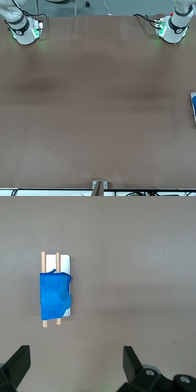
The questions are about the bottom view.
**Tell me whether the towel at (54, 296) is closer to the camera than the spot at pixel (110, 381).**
yes

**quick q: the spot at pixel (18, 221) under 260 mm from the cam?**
no

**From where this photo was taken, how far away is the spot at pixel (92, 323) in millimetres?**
658

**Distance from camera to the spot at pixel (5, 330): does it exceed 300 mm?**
yes

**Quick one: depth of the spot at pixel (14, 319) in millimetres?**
622

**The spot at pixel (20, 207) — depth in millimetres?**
566

